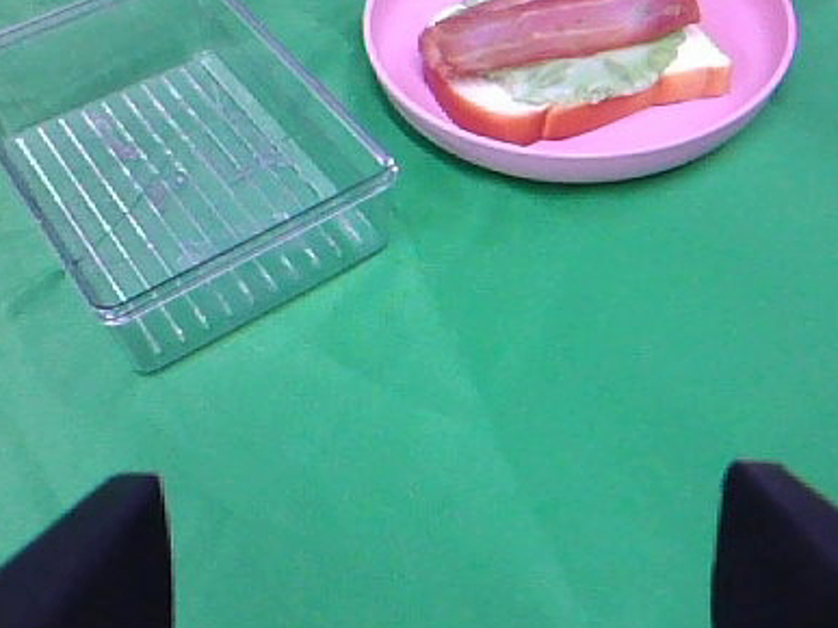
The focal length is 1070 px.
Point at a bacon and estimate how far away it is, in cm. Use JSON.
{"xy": [646, 7], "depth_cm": 52.2}
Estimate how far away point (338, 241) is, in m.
0.450
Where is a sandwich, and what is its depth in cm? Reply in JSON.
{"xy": [555, 48], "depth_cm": 51.1}
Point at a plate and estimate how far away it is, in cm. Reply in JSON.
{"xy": [748, 7], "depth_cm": 54.6}
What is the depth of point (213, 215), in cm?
48.9
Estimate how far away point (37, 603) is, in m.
0.088
